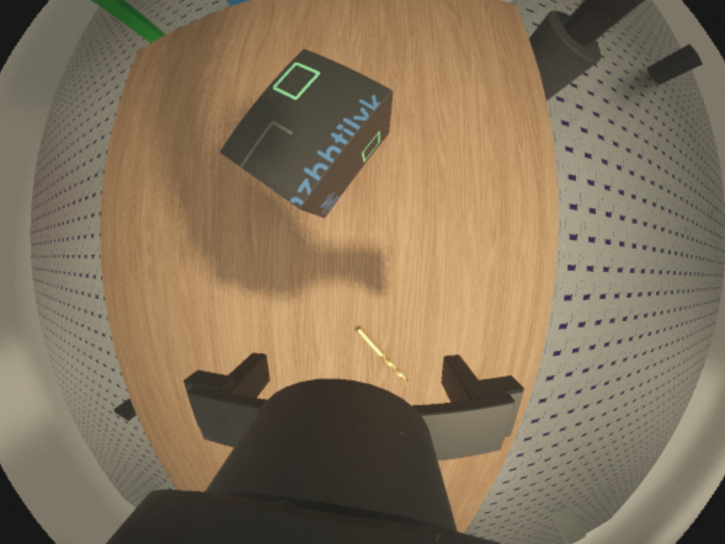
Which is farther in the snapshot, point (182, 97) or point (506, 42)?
point (182, 97)

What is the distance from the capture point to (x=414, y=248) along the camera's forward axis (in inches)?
8.21

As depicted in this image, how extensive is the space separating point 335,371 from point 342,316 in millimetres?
55

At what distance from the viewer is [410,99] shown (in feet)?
0.626

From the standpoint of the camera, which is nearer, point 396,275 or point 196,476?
point 396,275

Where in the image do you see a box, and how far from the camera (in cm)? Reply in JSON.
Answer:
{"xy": [312, 131], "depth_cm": 13.2}

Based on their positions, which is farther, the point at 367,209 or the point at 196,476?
the point at 196,476

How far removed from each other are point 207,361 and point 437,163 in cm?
30.4

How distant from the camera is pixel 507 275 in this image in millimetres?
206

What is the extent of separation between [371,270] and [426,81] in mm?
183

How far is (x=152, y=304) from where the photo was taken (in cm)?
23.4

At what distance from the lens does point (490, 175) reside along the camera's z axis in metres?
0.196

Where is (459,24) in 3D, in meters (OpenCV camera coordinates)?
(0.105, -0.268, 0.172)

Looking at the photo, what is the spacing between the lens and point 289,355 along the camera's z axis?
22.8 cm

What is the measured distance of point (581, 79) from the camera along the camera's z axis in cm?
82.0

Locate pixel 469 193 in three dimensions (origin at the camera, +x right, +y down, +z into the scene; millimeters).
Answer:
(91, -66, 200)

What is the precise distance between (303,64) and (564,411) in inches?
75.06

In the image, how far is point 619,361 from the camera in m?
1.029
